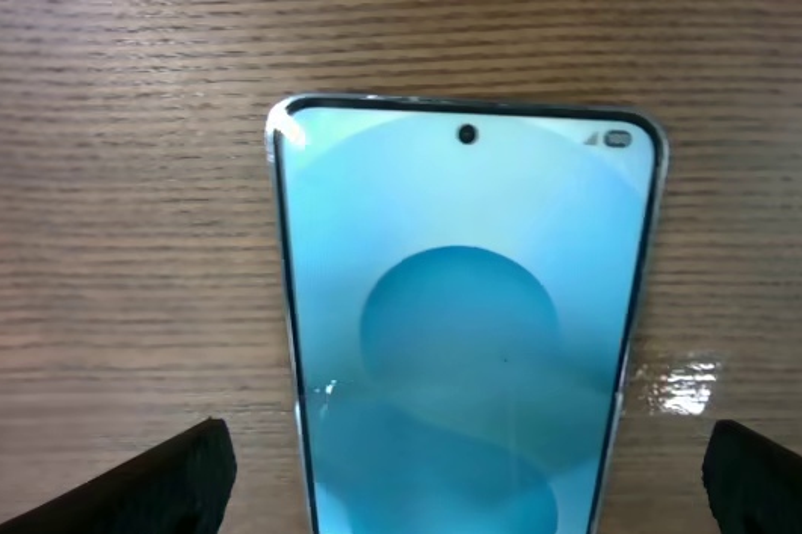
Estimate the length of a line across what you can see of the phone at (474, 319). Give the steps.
Actual size ~ 7.0 cm
Edges: (287, 319), (633, 319)
Size in the image = 633 - 287 = 346 px
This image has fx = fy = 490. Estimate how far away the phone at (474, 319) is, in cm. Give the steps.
Distance = focal length * actual size / size in the image = 490 * 7.0 / 346 = 9.9 cm
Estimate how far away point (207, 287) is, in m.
0.105
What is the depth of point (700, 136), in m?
0.094
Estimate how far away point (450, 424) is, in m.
0.107
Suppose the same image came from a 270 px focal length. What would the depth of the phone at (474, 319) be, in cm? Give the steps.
Distance = focal length * actual size / size in the image = 270 * 7.0 / 346 = 5.5 cm
